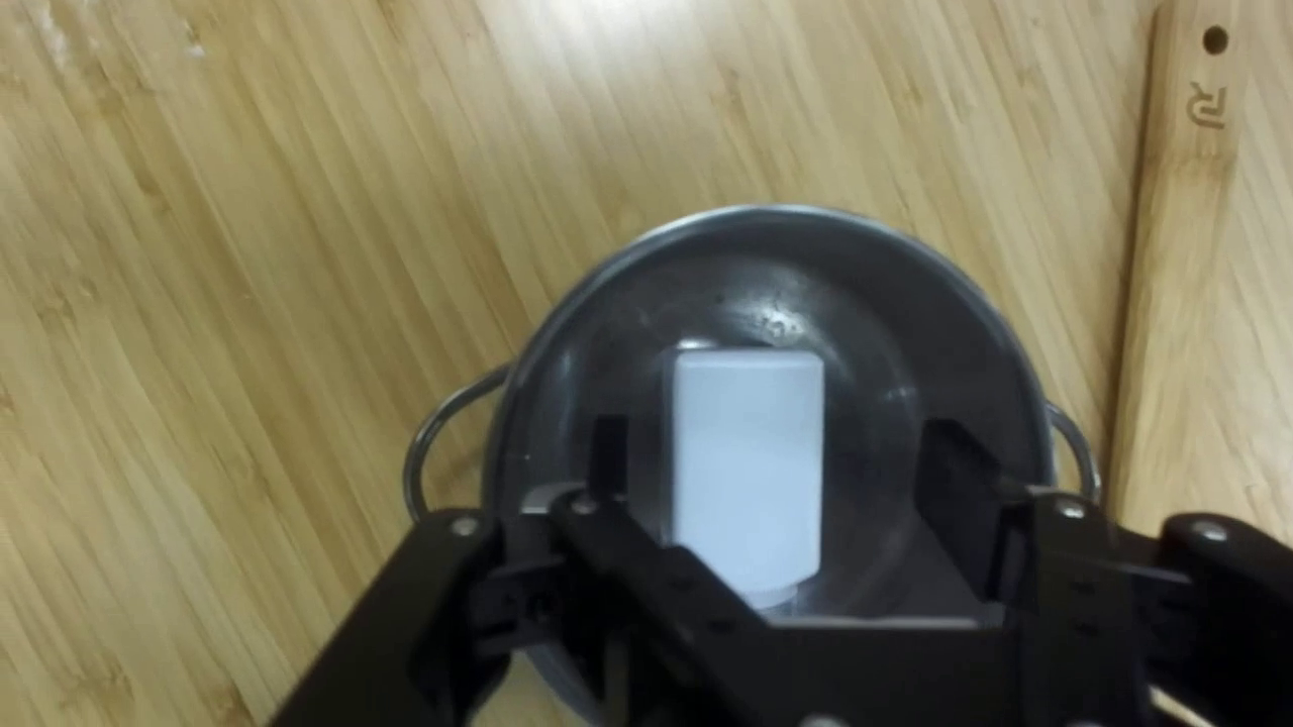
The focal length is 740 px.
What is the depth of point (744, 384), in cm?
16.0
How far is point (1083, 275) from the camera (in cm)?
20.9
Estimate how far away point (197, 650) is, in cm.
20.1
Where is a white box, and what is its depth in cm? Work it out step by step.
Location: (747, 454)
Endpoints: (672, 478), (822, 478)
Size in the image = 822 - 672 = 150 px
Physical size ≈ 3.3 cm
Depth = focal length × physical size / size in the image = 740 × 3.3 / 150 = 16.3 cm
